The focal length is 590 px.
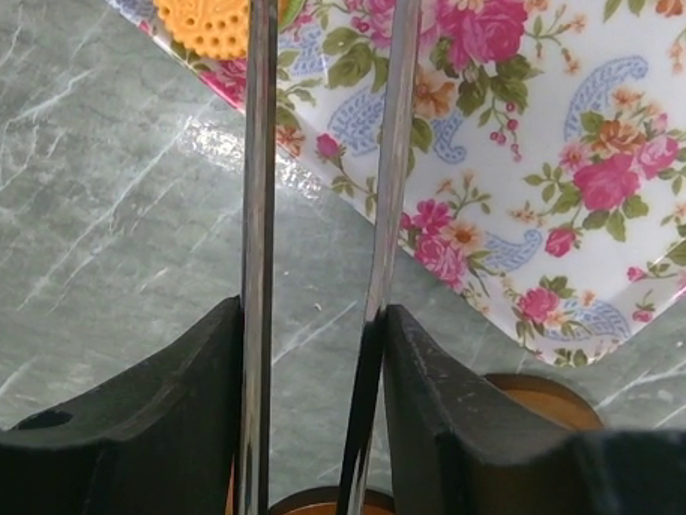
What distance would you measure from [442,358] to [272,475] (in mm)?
240

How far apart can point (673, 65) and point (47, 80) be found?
9.71 inches

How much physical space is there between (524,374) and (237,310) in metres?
0.190

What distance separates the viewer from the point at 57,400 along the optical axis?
0.302 meters

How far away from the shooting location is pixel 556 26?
0.709 ft

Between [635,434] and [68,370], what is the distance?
30.6 centimetres

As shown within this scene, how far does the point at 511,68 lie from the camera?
0.223 metres

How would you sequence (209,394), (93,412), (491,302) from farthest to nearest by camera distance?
(491,302) → (209,394) → (93,412)

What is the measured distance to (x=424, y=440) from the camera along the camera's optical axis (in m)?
0.074

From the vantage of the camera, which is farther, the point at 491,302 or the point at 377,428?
the point at 377,428

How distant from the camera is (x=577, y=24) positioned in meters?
0.216

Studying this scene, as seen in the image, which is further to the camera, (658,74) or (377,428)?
(377,428)

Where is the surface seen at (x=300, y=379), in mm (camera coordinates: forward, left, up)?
(290, 21, -60)

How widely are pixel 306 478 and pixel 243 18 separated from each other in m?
0.232

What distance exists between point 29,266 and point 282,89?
147mm

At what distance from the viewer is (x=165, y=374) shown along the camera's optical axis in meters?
0.095

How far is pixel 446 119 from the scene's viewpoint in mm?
232

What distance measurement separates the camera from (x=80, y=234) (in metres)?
0.263

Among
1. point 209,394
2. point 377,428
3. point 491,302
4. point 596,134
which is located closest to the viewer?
point 209,394

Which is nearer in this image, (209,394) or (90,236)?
(209,394)

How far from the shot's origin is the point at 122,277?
271 mm

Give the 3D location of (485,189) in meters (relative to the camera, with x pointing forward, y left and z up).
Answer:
(0.243, -0.059, 0.028)

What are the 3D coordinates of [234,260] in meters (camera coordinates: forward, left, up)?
(0.265, 0.049, -0.001)
